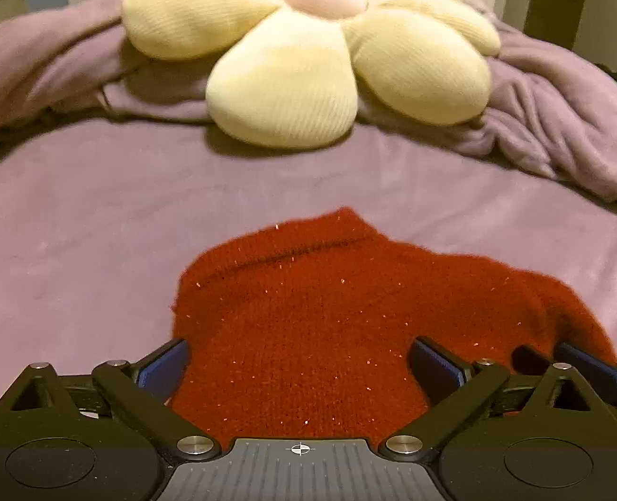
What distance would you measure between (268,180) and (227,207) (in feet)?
0.157

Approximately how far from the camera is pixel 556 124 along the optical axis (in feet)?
1.067

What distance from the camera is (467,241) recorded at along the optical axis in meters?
0.272

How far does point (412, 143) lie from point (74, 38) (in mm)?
468

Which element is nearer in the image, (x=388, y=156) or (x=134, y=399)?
(x=134, y=399)

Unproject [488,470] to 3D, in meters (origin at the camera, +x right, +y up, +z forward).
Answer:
(0.033, -0.040, 0.049)

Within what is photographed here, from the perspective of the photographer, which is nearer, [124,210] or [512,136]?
[124,210]

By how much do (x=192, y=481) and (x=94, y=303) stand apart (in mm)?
210

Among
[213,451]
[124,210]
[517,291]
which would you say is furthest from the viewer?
[124,210]

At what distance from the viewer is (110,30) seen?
37.3 cm

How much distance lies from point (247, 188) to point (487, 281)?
0.214m

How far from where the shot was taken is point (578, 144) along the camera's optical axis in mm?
311

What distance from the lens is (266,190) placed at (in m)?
0.305

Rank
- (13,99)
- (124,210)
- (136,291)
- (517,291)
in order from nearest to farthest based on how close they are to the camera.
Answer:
1. (517,291)
2. (136,291)
3. (124,210)
4. (13,99)

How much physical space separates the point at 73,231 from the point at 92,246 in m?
0.034

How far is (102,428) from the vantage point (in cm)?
5.9

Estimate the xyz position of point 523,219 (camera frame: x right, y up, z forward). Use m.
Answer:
(0.206, 0.031, 0.297)

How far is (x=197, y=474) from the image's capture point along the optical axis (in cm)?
5.2

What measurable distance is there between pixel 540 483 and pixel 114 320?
9.31 inches

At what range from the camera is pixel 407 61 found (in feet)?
1.095

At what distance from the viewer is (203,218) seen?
0.280 m

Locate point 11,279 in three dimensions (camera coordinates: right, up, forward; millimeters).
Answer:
(-249, -23, 221)

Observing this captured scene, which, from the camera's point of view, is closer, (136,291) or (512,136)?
(136,291)
